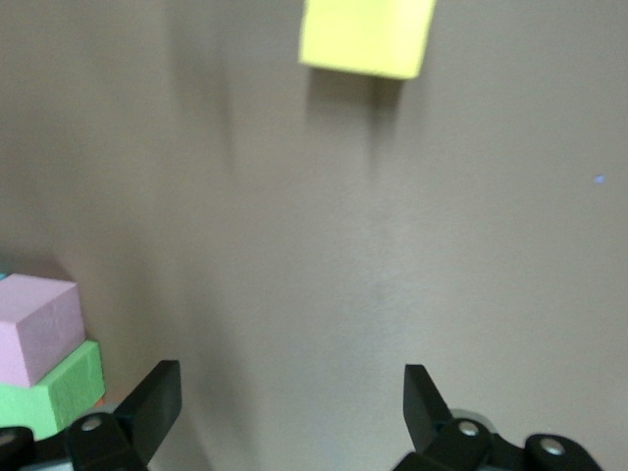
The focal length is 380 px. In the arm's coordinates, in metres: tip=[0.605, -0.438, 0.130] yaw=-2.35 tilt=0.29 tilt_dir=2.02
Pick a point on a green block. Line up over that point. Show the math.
Green block: pixel (44, 407)
Spot straight below the gripper: (320, 258)
Gap right in the picture ~ -0.218 m
Gap up in the picture ~ -0.112 m
Picture right, in the arm's axes = (cos(yaw), sin(yaw)) = (cos(-2.35), sin(-2.35)) = (-0.703, -0.711)
Picture up, in the arm's axes = (-sin(yaw), cos(yaw)) = (0.711, -0.703)
Move = gap right * picture right + gap up * picture up = -0.218 * (-0.703, -0.711) + (-0.112) * (0.711, -0.703) = (0.074, 0.234) m
Target = tip + move = (0.605, -0.438) + (0.074, 0.234) = (0.679, -0.204) m
Length of the move = sqrt(0.074**2 + 0.234**2) = 0.245 m
Lined up to begin with (within 0.02 m)? 0.245 >= 0.02, so no
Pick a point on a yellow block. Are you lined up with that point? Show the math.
Yellow block: pixel (360, 36)
Spot straight below the gripper: (320, 258)
Gap right in the picture ~ 0.026 m
Gap up in the picture ~ 0.142 m
Picture right, in the arm's axes = (cos(yaw), sin(yaw)) = (cos(-2.35), sin(-2.35)) = (-0.703, -0.711)
Picture up, in the arm's axes = (-sin(yaw), cos(yaw)) = (0.711, -0.703)
Move = gap right * picture right + gap up * picture up = 0.026 * (-0.703, -0.711) + 0.142 * (0.711, -0.703) = (0.083, -0.118) m
Target = tip + move = (0.605, -0.438) + (0.083, -0.118) = (0.688, -0.556) m
Length of the move = sqrt(0.083**2 + (-0.118)**2) = 0.144 m
Lined up (within 0.02 m)? 0.144 >= 0.02, so no
